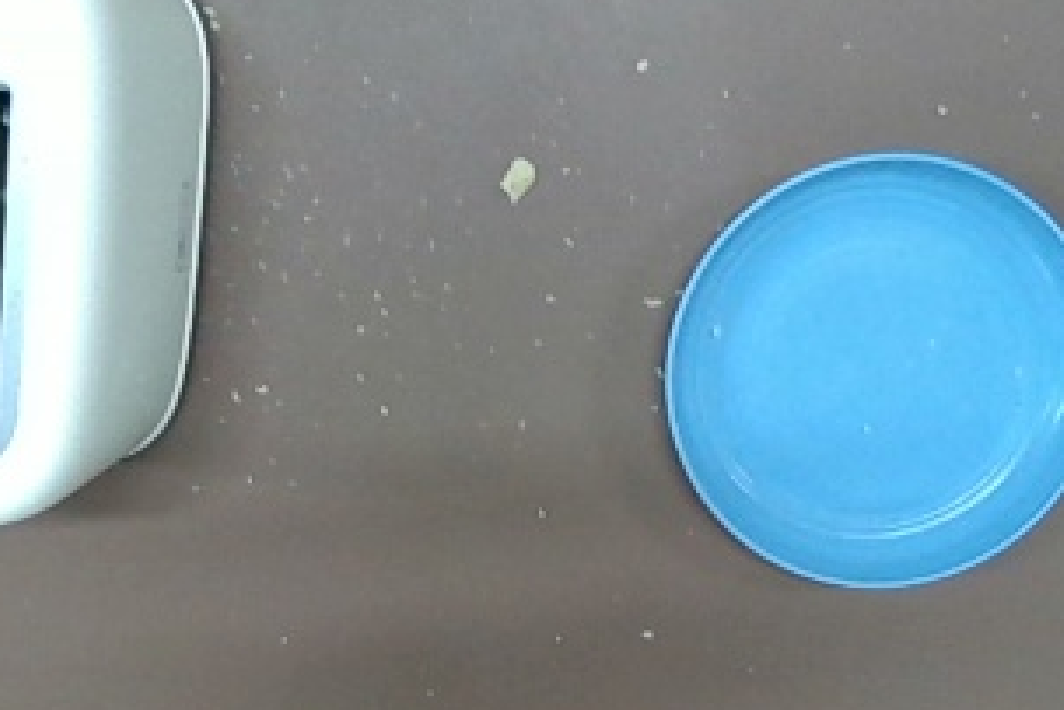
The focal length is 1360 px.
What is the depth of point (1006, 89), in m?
0.61
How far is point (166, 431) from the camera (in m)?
0.64
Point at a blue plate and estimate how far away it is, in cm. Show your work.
Pixel: (887, 358)
Edges: (885, 155), (885, 585)
Apparent span = 585 − 155 = 430 px
Physical span ≈ 19.5 cm
Depth = focal length × physical span / apparent span = 1360 × 19.5 / 430 = 61.7 cm
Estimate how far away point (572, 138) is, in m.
0.61
